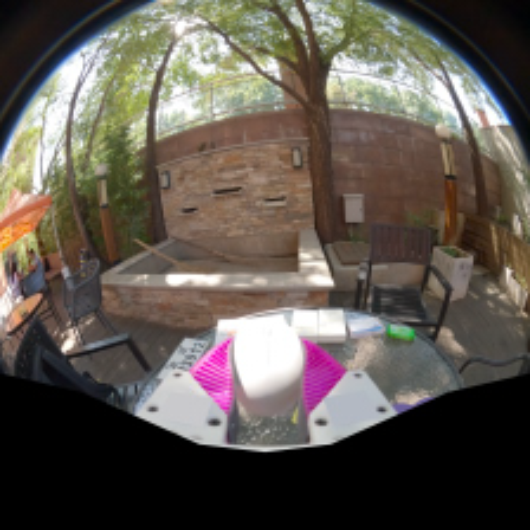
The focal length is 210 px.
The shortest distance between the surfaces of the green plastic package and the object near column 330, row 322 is 124 millimetres.
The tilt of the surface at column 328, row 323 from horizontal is 0°.
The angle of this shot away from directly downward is 68°.
